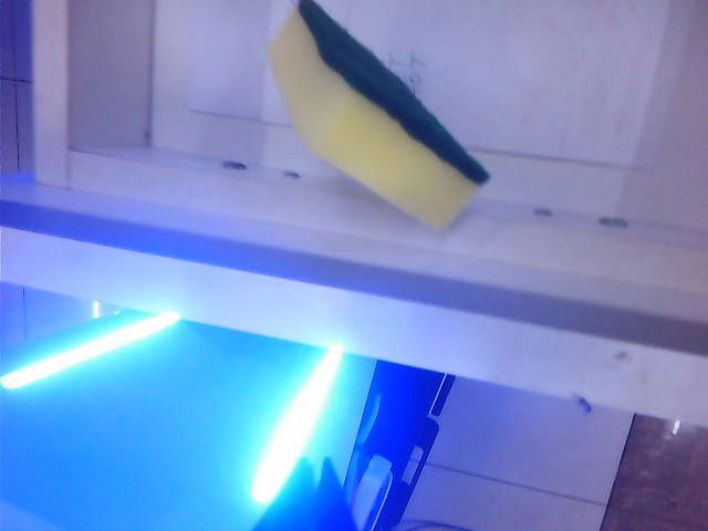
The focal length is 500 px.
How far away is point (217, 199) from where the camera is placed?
0.830ft

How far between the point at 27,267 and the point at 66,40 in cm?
11.9

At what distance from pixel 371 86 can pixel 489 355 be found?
3.90 inches

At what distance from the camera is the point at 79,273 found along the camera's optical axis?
17.8cm

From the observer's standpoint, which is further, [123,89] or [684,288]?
[123,89]

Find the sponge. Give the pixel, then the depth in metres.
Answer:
[371, 116], 0.176 metres

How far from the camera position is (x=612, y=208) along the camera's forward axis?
0.263 meters

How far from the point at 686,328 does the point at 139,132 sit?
276 millimetres

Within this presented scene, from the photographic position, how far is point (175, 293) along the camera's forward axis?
6.78 inches

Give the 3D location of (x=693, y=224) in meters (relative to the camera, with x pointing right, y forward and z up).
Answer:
(0.170, 0.258, 0.020)

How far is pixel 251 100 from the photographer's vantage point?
0.289 metres

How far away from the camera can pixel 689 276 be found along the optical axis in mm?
202

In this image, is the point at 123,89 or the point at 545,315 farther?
the point at 123,89

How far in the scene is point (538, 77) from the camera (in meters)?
0.257

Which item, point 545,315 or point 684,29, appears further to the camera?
point 684,29

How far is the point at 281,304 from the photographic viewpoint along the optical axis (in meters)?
0.164

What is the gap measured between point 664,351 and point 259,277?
0.397 ft

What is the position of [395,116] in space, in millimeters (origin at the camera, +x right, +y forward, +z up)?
(12, 176, 52)
